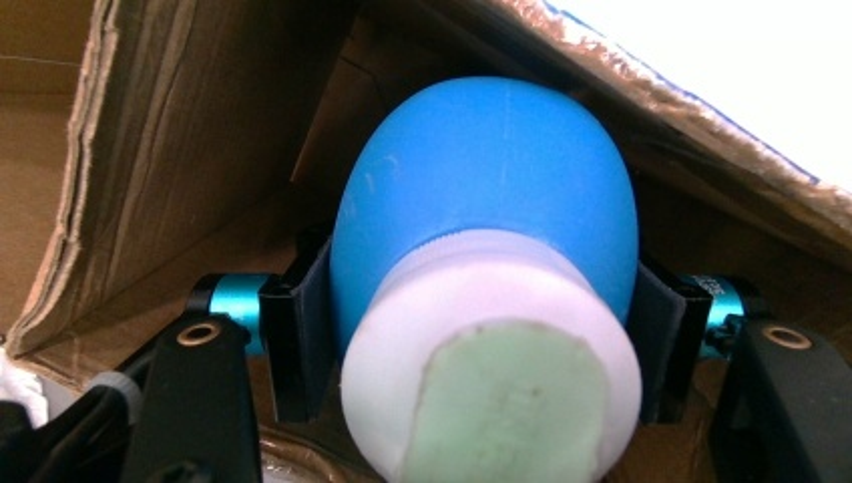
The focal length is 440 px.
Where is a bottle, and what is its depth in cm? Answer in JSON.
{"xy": [493, 377], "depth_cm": 5.2}
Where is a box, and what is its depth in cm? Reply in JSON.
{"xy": [224, 101], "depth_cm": 11.3}
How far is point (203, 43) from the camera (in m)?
0.090
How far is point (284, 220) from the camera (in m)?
0.189
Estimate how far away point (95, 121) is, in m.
0.066
